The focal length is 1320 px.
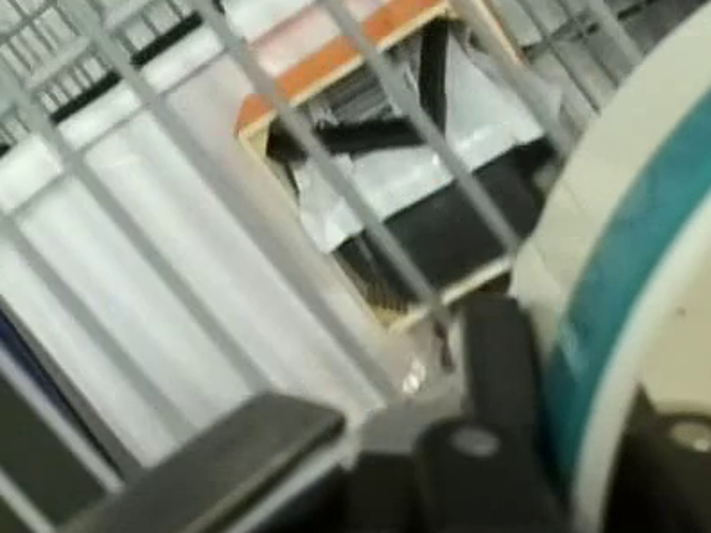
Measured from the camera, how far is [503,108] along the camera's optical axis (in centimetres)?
61.8

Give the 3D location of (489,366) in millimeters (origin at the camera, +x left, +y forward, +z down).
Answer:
(-15, 145, 11)

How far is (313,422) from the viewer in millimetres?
123

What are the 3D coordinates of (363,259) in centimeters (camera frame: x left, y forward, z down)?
(-0.4, 65.9, -0.4)

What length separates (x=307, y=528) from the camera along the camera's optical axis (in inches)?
4.56

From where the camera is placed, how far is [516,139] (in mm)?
617

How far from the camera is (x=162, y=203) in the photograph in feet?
2.282

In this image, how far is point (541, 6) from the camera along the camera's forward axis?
3.044ft

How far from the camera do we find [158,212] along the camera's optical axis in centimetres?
69.7

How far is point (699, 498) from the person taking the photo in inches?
4.72

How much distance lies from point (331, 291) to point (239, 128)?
0.101 m

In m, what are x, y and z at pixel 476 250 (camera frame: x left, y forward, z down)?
(-0.059, 0.645, -0.008)

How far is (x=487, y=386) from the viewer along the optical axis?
14.1cm
